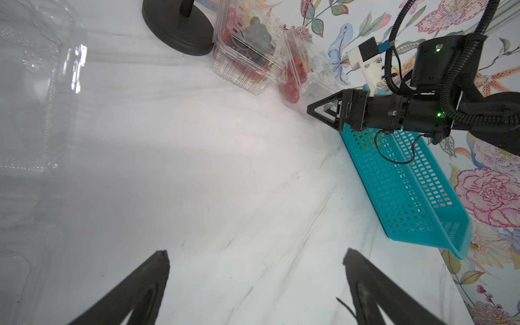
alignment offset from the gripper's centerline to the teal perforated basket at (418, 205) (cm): right by 29.0 and down by 13.2
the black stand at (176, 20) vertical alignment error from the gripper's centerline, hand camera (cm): up by 13.8
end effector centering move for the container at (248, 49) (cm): left by 1.4 and up by 10.1
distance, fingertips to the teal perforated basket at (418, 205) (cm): 37.3
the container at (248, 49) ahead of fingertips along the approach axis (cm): 24.6
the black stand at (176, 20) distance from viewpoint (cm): 27.7
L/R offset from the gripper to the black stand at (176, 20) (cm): left by 12.5
